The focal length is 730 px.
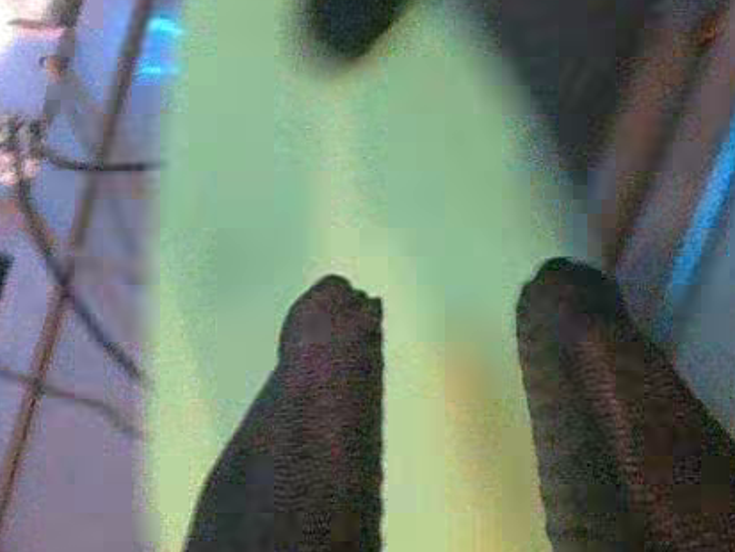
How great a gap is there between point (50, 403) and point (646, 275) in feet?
1.774

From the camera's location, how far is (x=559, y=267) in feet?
0.314

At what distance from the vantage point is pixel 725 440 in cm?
6.5

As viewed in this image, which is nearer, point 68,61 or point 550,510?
point 550,510

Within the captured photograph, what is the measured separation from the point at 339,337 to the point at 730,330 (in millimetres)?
89

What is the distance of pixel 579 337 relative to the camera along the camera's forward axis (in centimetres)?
7.9

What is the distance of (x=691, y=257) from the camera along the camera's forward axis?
15.0 centimetres

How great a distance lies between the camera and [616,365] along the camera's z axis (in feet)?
0.237

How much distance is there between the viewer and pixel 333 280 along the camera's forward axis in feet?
0.317

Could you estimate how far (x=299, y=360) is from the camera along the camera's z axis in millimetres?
79

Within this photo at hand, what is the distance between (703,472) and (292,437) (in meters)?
0.037

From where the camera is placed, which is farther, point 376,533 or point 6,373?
point 6,373

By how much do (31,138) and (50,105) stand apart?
0.154 feet

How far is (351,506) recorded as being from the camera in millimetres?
65

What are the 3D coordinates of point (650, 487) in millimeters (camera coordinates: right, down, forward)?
(25, 18, 62)

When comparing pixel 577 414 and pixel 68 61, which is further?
pixel 68 61

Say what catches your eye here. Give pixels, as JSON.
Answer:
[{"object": "green plate", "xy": [353, 186]}]

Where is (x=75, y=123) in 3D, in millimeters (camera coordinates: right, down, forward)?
(-214, -111, 529)
